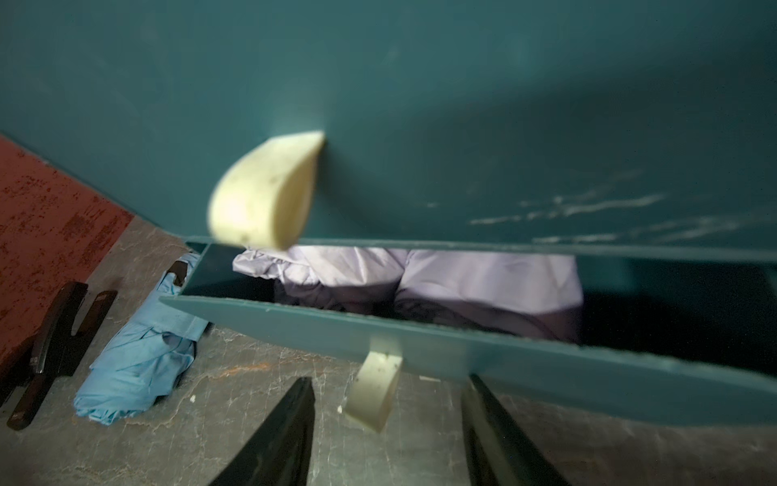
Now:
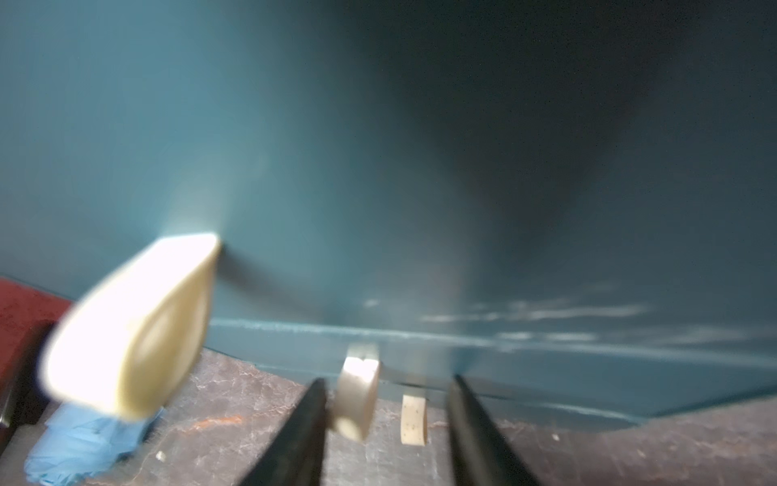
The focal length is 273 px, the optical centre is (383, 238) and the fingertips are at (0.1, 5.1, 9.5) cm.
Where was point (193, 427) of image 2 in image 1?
[223, 374]
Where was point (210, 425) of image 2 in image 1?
[239, 372]
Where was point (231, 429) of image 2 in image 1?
[259, 375]
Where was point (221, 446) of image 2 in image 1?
[250, 389]
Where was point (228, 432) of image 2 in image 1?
[257, 377]
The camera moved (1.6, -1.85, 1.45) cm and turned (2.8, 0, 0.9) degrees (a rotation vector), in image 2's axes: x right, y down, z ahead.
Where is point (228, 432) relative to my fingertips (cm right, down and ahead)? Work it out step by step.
Same point in image 1: (257, 377)
Lens distortion: small, but non-square pixels can throw off triangulation
Depth ~ 22.3 cm
Right of the camera ~ -12.7 cm
Down from the camera ~ 14.9 cm
Offset = (right, down, depth) - fingertips = (-12.7, 14.9, 22.3) - (0.1, 5.1, 9.5) = (-12.8, 9.8, 12.8) cm
If I closed now, would that point be between the fingertips? no
